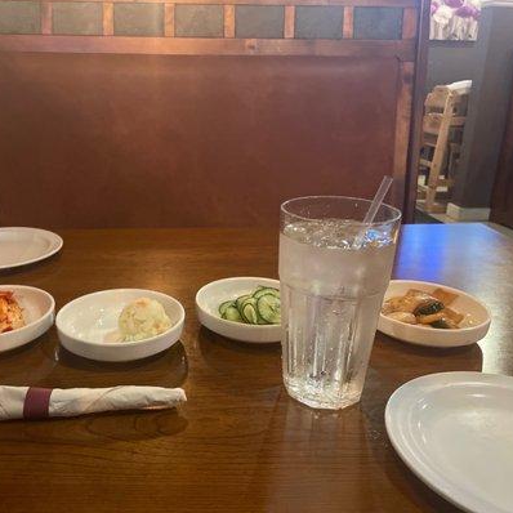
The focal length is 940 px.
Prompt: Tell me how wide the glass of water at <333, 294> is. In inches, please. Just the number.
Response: 2.8

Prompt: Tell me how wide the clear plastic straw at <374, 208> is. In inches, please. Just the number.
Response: 0.3

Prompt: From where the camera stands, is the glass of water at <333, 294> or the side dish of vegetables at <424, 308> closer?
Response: glass of water

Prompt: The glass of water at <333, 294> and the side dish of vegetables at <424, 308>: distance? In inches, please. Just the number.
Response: 6.2

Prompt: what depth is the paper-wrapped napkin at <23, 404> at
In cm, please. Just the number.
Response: 64.1

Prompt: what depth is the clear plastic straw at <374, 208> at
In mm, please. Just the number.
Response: 695

